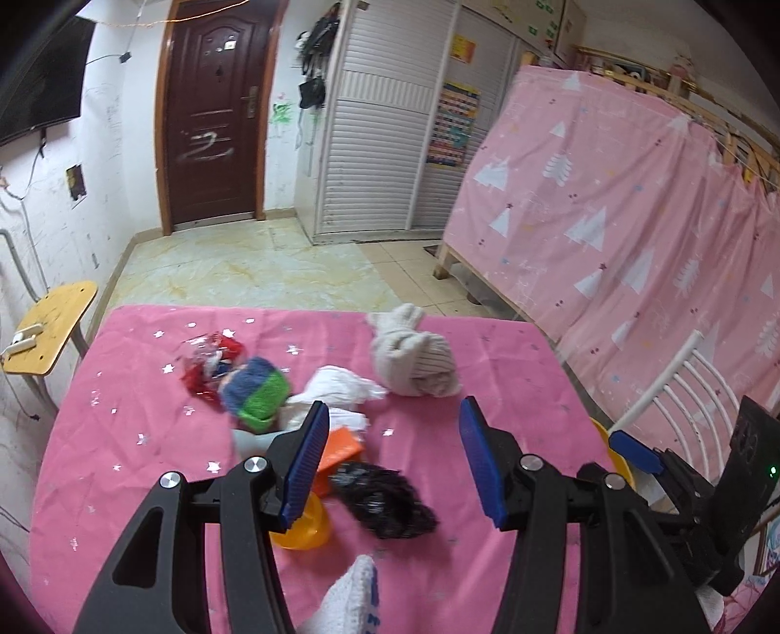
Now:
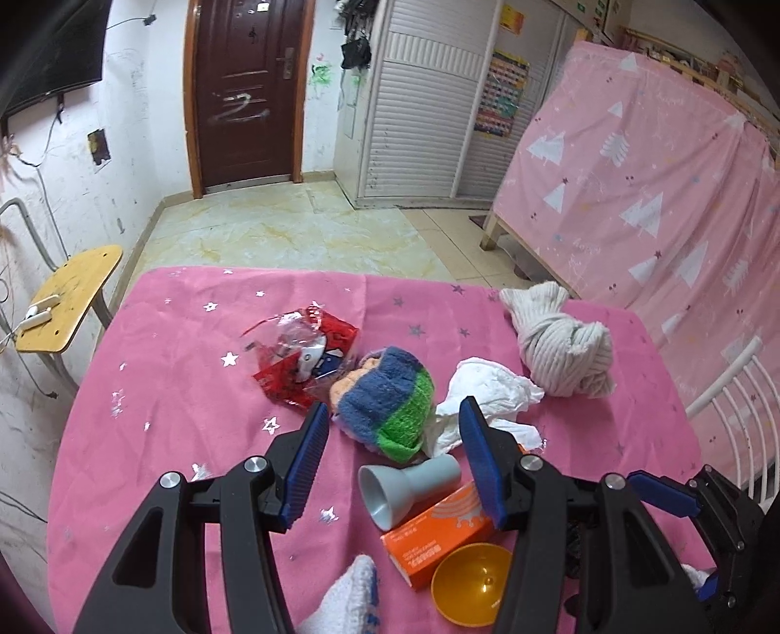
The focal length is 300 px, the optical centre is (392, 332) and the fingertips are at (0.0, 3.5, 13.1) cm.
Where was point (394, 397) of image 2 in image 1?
[250, 386]
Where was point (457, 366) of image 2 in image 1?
[315, 372]
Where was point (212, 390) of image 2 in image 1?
[158, 392]
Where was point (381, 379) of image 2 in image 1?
[245, 375]
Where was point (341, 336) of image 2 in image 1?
[232, 350]
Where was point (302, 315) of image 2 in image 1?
[209, 337]
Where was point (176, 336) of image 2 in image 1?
[135, 354]
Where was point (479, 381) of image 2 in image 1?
[323, 380]
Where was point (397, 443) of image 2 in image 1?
[252, 416]
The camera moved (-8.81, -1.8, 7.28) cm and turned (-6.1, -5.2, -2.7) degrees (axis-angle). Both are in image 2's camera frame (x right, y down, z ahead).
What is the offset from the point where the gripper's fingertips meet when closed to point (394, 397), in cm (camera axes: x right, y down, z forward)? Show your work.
In image 1: (250, 386)
Lens distortion: too large to triangulate
Depth by eye: about 14.2 cm
Right of the camera = (x - centre x) * depth / focal length = (394 - 392) * 14.2 / 300 = 0.1 cm
Down from the camera = (y - centre y) * depth / focal length = (397 - 332) * 14.2 / 300 = 3.1 cm
Offset = (right, down, depth) - fingertips = (0.1, 3.1, 14.2) - (0.0, 3.5, 13.1) = (0.1, -0.4, 1.1) cm
Would the fingertips close on that exact spot? maybe
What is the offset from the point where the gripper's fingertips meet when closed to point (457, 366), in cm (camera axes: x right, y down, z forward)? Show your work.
In image 1: (315, 372)
Lens distortion: small
Without the rotation = (315, 372) rotated by (6.1, 5.2, 2.7) degrees = (343, 336)
Parallax in x = 343 - 457 = -114 px
Pixels from centre = 343 - 392 = -49 px
Depth = (focal length * move right - pixels from centre * move ahead) / parallax = (300 * (-8.81) - (-49) * 7.28) / (-114) = (-2643 - (-356.72)) / (-114) = -2286.28 / (-114) = 20.1 cm
Right of the camera: about 4.5 cm
Down from the camera: about 2.4 cm
Offset = (right, down, depth) - fingertips = (4.5, 2.4, 20.1) - (0.0, 3.5, 13.1) = (4.5, -1.1, 7.0) cm
Would the fingertips close on that exact spot? no
